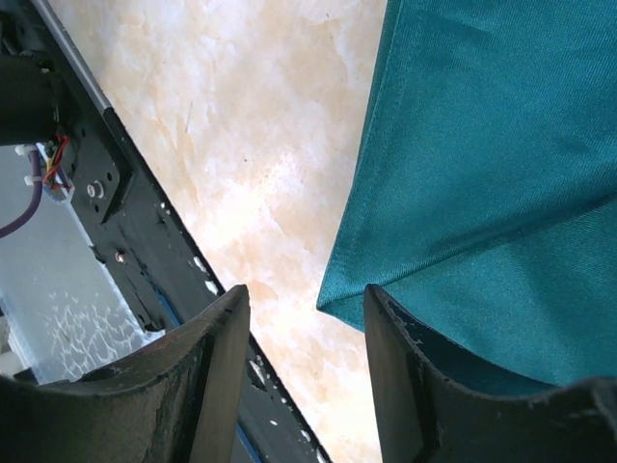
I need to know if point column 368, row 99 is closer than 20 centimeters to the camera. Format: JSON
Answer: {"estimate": true}
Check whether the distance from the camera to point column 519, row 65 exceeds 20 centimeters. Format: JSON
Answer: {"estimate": false}
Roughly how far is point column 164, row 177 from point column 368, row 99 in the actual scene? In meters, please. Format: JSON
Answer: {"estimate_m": 0.160}
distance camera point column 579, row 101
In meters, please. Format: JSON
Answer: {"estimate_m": 0.117}
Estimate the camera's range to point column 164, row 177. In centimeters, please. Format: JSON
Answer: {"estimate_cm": 27.1}
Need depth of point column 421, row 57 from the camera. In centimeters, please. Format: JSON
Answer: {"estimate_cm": 14.3}
